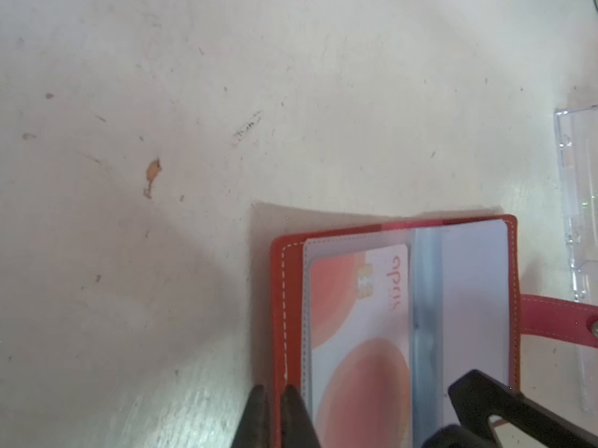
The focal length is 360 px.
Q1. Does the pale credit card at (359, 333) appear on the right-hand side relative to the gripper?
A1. yes

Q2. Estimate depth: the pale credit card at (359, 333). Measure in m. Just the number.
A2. 0.133

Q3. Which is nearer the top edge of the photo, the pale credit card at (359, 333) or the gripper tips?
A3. the pale credit card at (359, 333)

